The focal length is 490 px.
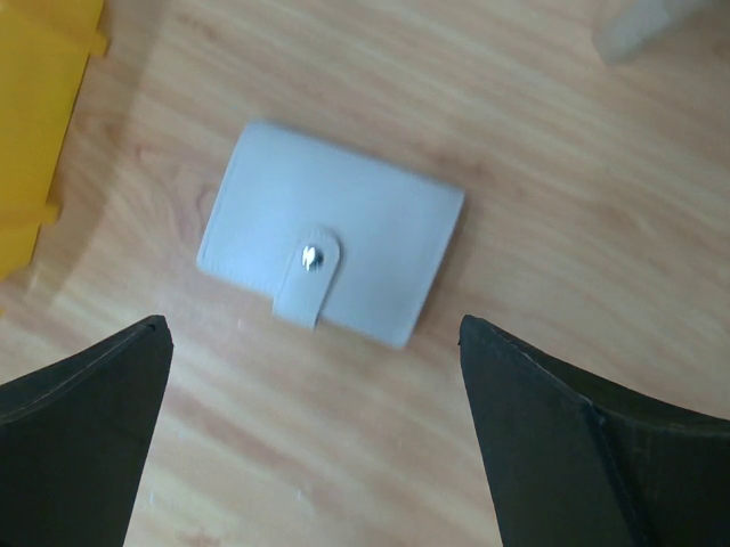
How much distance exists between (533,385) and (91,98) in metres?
0.246

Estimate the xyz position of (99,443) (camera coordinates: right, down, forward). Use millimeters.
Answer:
(-55, 36, 97)

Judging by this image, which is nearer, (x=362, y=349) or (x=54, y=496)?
(x=54, y=496)

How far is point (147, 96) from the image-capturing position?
23.5 cm

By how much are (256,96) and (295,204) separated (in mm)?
61

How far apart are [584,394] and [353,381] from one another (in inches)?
6.44

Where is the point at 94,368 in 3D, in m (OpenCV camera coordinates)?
(-0.056, 0.020, 0.096)

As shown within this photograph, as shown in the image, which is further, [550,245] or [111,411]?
[550,245]

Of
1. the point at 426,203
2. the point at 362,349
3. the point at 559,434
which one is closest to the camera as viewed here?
the point at 559,434

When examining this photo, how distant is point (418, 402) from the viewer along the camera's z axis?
0.797 feet

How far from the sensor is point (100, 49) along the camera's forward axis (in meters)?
0.228

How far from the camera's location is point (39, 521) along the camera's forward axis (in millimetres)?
75

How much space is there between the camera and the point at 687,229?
23.0cm

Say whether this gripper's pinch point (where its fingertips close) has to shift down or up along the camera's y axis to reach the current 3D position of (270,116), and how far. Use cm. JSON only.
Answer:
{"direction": "up", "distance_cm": 9.3}

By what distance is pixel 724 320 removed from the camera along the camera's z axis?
9.18 inches

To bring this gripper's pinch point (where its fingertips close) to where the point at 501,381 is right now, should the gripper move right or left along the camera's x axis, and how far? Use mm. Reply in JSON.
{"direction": "right", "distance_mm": 53}

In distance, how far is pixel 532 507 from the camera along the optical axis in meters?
0.104

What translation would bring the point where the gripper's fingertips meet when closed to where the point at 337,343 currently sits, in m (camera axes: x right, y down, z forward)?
(0.007, 0.017, 0.094)

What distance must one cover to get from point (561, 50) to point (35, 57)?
0.230m

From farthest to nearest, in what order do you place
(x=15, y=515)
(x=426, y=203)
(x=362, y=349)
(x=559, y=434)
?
(x=362, y=349) > (x=426, y=203) > (x=559, y=434) > (x=15, y=515)

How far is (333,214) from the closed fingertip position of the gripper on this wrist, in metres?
0.082

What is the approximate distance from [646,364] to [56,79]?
30.3cm

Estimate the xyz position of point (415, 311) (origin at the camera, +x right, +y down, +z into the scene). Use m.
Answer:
(0.022, 0.017, 0.221)

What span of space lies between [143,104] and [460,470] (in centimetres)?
24.1

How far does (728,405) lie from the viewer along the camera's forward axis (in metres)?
0.237

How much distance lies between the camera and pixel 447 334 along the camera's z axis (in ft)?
0.785
